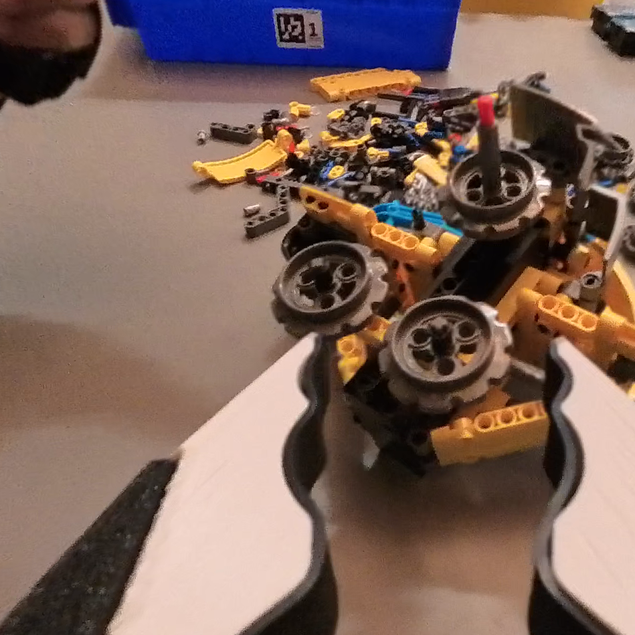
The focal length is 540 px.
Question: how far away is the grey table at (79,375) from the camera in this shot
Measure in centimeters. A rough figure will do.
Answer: 28

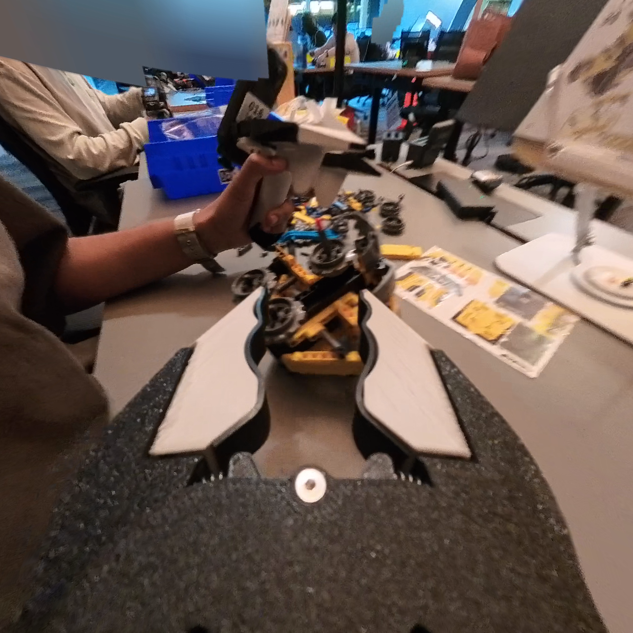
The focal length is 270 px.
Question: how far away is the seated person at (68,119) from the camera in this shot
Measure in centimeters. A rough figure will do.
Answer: 81

